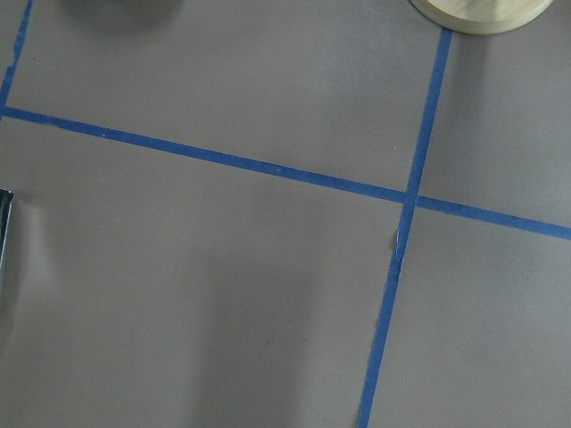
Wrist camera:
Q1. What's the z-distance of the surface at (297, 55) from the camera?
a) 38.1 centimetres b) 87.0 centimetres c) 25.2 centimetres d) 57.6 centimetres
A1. a

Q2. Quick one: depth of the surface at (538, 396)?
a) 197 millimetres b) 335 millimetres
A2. b

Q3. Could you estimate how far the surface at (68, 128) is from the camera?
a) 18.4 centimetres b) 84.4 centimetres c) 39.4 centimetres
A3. c

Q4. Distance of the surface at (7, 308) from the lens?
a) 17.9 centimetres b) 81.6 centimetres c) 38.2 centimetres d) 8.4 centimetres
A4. c

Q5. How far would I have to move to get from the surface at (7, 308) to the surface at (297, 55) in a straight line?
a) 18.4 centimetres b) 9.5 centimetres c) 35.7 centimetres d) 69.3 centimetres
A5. c

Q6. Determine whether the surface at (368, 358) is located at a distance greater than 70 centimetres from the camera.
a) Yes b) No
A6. b

